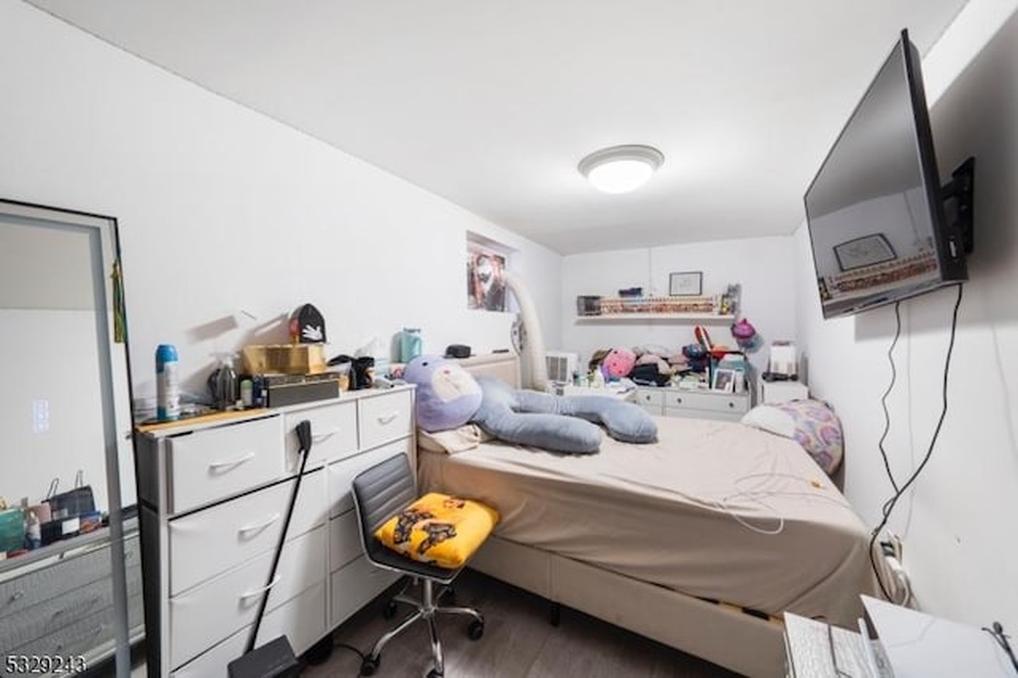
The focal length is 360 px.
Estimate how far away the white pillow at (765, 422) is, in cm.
239.8
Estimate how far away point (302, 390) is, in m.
1.435
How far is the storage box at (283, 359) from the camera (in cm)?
151.8
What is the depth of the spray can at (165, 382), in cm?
121.7
